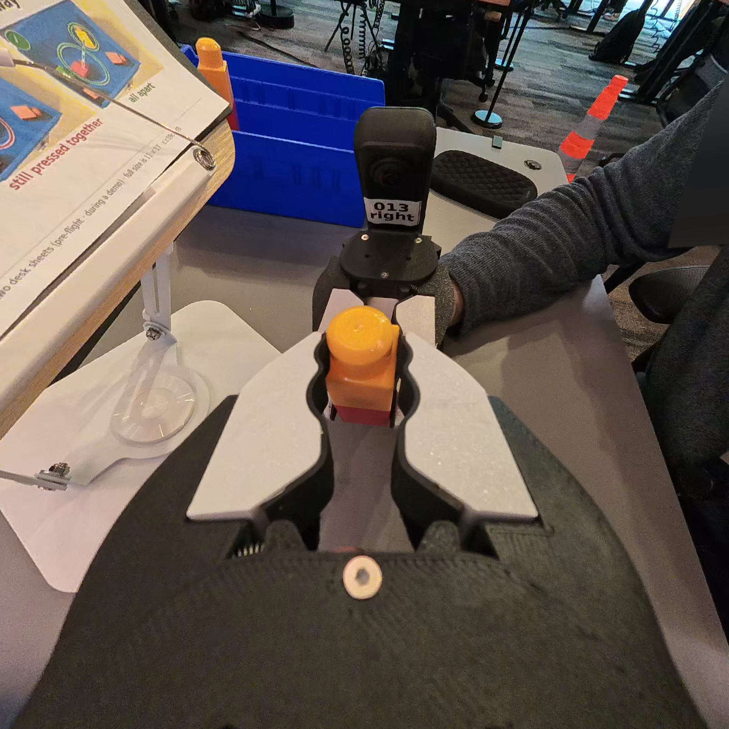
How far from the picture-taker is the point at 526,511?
0.204 feet

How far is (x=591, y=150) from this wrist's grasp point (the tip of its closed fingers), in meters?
3.302

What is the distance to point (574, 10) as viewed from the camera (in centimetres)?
444.0

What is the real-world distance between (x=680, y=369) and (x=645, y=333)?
1.513m

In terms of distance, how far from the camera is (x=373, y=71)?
2240 mm

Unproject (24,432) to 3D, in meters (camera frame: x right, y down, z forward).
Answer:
(-0.275, 0.055, 0.247)

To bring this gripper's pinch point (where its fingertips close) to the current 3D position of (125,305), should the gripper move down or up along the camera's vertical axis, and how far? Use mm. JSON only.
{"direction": "up", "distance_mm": 52}

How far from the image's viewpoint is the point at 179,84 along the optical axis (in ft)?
0.591

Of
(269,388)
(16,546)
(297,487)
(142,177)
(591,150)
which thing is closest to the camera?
(297,487)

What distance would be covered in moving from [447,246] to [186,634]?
46.5 centimetres

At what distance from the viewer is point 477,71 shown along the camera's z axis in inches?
67.75

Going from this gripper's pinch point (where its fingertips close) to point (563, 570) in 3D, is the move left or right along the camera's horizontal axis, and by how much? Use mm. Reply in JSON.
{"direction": "right", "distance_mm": 35}

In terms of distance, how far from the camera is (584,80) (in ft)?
10.546

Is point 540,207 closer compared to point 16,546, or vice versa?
point 16,546

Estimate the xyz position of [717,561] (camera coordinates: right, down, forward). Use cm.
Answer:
(31.4, 17.6, 27.2)

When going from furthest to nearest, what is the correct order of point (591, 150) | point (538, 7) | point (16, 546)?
1. point (538, 7)
2. point (591, 150)
3. point (16, 546)

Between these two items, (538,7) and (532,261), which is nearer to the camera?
(532,261)

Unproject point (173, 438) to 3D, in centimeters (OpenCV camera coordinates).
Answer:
(-16.0, 6.2, 25.6)

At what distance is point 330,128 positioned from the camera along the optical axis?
0.486 meters

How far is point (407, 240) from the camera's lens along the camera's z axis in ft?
0.761

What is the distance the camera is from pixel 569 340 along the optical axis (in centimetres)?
37.1

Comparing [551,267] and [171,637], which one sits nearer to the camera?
[171,637]

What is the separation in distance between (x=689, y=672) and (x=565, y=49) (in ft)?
18.816

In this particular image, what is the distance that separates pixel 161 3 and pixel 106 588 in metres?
3.686

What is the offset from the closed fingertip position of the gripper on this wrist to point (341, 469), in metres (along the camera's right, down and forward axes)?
(-0.020, 0.102, 0.123)

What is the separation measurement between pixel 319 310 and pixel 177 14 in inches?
164.35

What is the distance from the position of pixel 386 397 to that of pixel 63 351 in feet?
0.446
